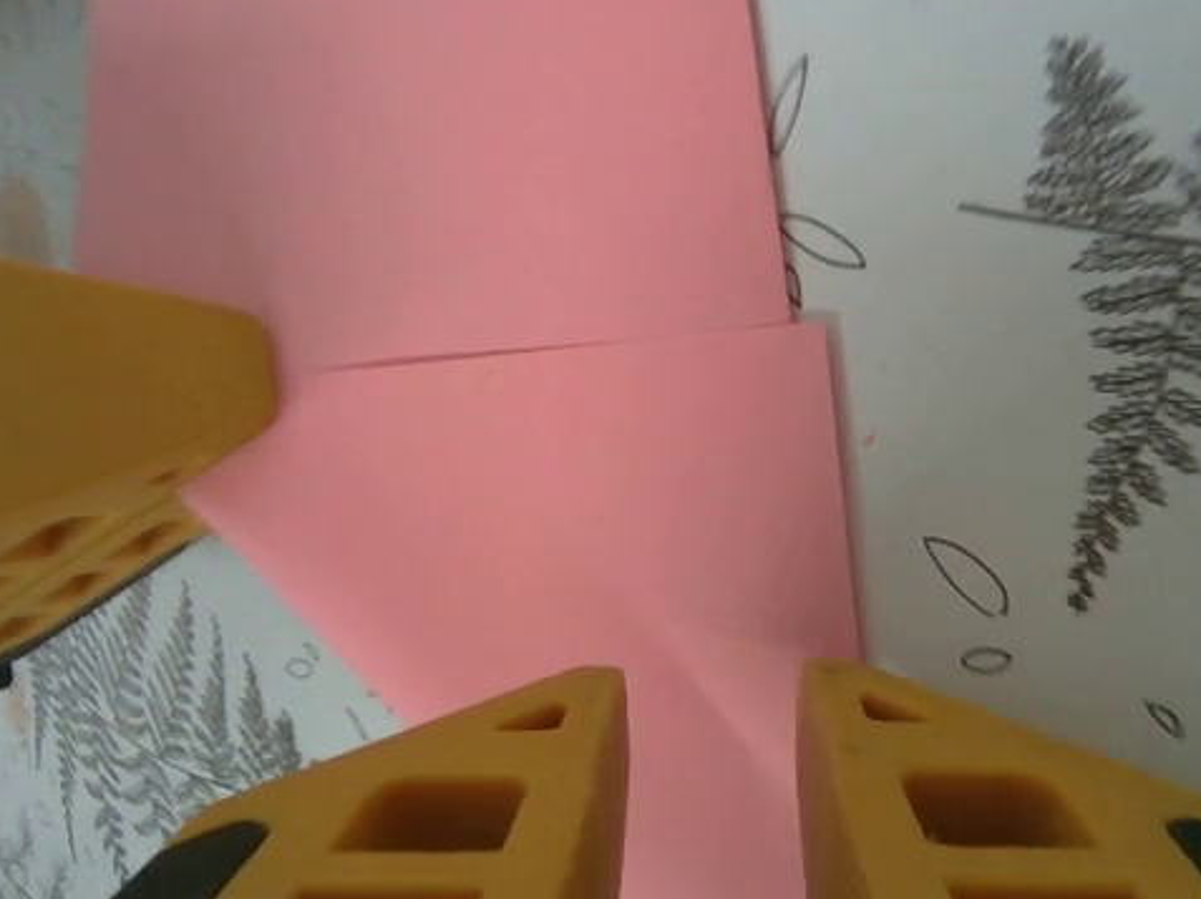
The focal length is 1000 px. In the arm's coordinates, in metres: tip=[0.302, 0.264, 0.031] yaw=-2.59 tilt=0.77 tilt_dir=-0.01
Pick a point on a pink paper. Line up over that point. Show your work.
Pink paper: at (429, 96)
Spot straight below the gripper: (796, 670)
Gap right in the picture ≈ -0.057 m
Gap up in the picture ≈ 0.066 m
Picture right, in the arm's axes = (cos(yaw), sin(yaw)) = (cos(-2.59), sin(-2.59)) = (-0.852, -0.524)
Picture up, in the arm's axes = (-sin(yaw), cos(yaw)) = (0.524, -0.852)
Move = gap right × picture right + gap up × picture up = -0.057 × (-0.852, -0.524) + 0.066 × (0.524, -0.852) = (0.083, -0.026) m
Goal = tip + move = (0.302, 0.264) + (0.083, -0.026) = (0.385, 0.238) m
Distance to move = √(0.083² + (-0.026)²) = 0.087 m
Lined up to begin with (within 0.02 m)? 0.087 ≥ 0.02, so no
